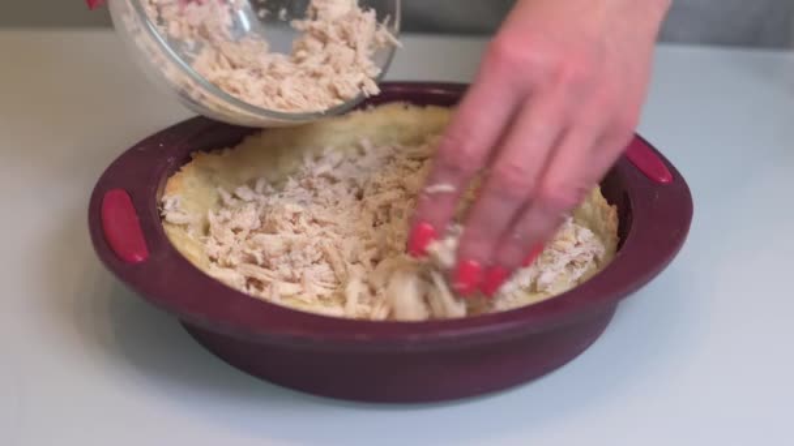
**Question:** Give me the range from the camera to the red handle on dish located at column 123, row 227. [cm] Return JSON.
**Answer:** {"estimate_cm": 76.7}

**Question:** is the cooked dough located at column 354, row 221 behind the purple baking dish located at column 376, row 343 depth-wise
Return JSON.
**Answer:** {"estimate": true}

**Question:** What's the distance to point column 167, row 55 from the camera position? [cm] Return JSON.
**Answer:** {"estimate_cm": 79.2}

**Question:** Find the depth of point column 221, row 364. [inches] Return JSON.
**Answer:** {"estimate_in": 30.7}

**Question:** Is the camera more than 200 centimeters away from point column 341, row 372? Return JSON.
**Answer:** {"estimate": false}

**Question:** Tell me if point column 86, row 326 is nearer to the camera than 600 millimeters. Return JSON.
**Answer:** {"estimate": false}

